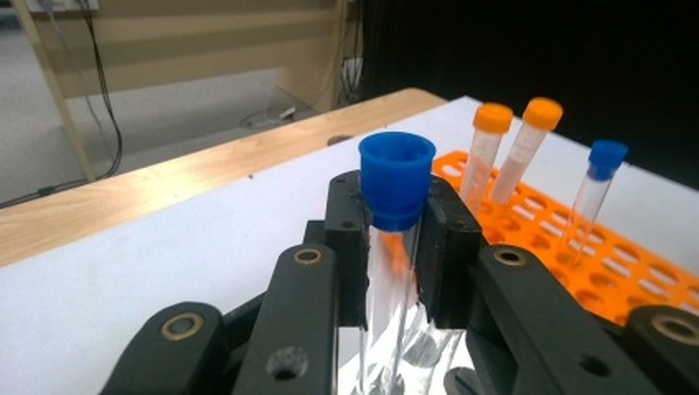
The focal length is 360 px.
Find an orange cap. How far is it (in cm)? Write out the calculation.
Pixel: (543, 116)
Edges: (527, 105), (558, 120)
Span in pixels = √((558 − 527)² + (120 − 105)²) = 34 px
Physical span ≈ 2.1 cm
Depth = focal length × physical span / span in pixels = 360 × 2.1 / 34 = 22.2 cm
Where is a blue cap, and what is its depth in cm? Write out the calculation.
Pixel: (396, 152)
Edges: (397, 132), (397, 231)
Span in pixels = 231 − 132 = 99 px
Physical span ≈ 2.5 cm
Depth = focal length × physical span / span in pixels = 360 × 2.5 / 99 = 9.1 cm
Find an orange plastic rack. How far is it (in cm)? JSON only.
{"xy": [620, 277], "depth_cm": 22.6}
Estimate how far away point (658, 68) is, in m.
0.835
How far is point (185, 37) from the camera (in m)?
1.342
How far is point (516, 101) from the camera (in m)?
1.131
